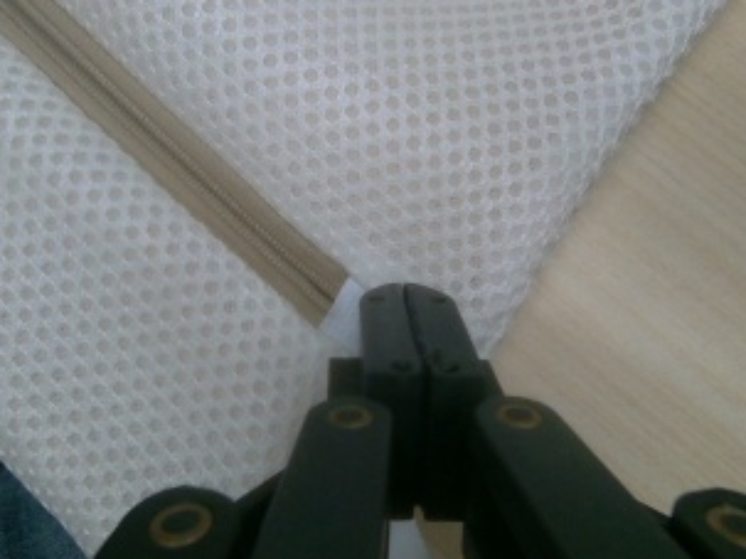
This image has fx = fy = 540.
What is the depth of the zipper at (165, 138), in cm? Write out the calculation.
True size ≈ 1.1 cm
Opposite edges: (142, 164), (182, 121)
Apparent size = √((182 - 142)² + (164 - 121)²) = 59 px
Depth = focal length × true size / apparent size = 540 × 1.1 / 59 = 10.1 cm
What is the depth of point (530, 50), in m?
0.10
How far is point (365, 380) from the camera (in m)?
0.07
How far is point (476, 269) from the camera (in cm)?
9.6
